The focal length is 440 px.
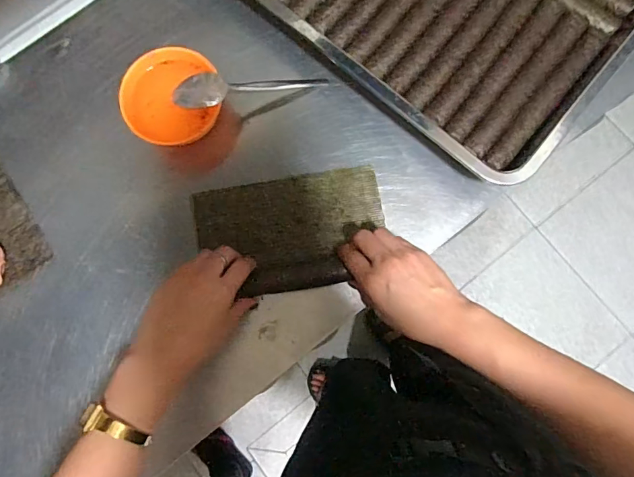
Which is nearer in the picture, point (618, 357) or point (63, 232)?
point (63, 232)

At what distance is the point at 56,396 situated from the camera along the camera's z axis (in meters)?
0.45

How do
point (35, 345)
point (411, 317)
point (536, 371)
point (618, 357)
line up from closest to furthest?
point (536, 371) → point (411, 317) → point (35, 345) → point (618, 357)

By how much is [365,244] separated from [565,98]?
27.6 cm

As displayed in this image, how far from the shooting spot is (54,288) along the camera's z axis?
46.9 centimetres

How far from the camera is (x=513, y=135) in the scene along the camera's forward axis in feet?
1.50

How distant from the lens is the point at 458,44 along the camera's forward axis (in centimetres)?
47.3

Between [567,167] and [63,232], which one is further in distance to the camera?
[567,167]

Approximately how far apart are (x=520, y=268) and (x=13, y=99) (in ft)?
4.17

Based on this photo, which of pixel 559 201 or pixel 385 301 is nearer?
pixel 385 301

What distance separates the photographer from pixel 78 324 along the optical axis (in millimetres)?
464

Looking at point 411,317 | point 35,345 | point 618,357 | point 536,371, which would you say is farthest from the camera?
point 618,357

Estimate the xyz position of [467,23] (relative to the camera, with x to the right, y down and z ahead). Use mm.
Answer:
(166, -237, 479)

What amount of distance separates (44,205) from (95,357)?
0.18 metres

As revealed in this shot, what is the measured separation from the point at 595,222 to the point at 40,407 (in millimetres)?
1406

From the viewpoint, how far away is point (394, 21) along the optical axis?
48.0 centimetres

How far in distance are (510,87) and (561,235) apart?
0.99 metres

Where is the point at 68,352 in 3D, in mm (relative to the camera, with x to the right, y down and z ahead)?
(-262, 120, 460)

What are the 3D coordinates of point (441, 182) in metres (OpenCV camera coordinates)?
(0.136, -0.061, 0.477)

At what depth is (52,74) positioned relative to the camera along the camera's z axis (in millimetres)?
501

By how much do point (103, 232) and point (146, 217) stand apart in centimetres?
4.8

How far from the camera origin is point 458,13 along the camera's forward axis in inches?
18.85

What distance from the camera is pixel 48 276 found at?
0.47 metres
